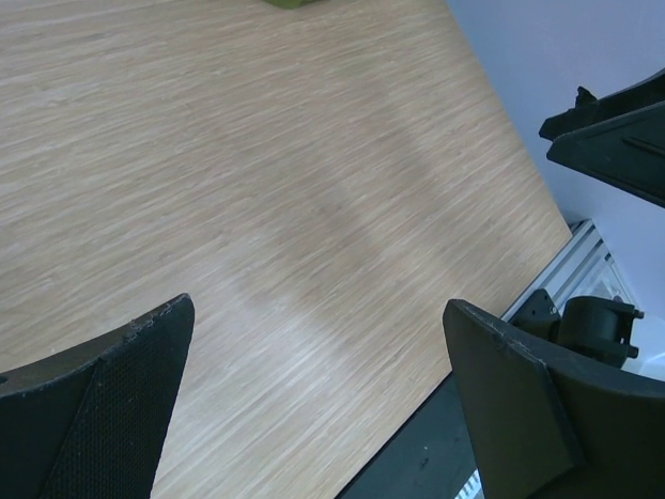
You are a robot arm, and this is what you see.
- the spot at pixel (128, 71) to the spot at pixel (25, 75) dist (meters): 0.08
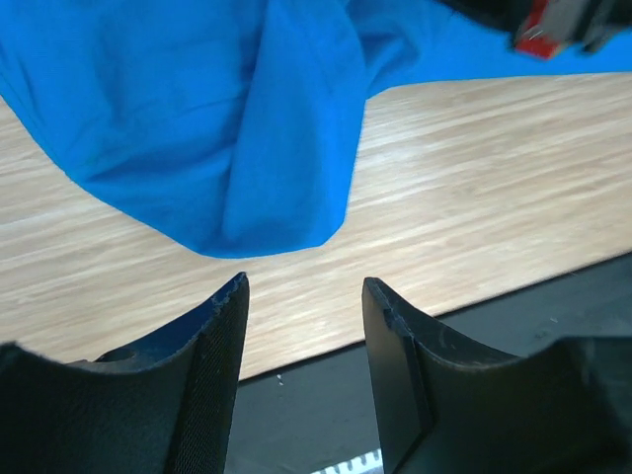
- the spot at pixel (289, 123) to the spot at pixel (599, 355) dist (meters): 0.17
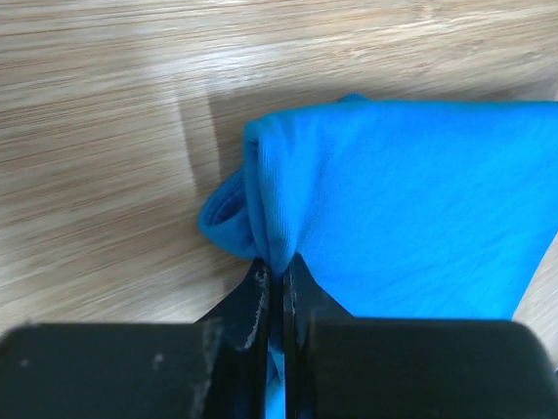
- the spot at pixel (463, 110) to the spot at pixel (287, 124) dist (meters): 0.08
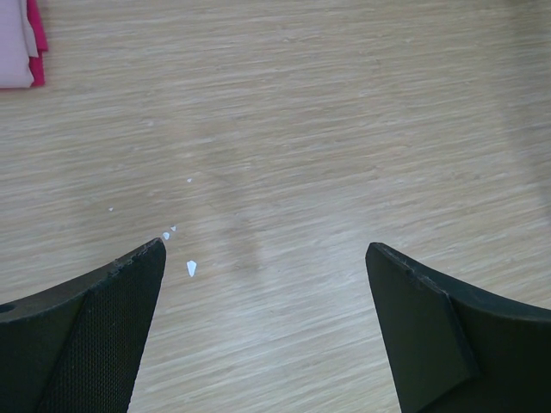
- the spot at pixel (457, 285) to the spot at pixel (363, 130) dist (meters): 0.33
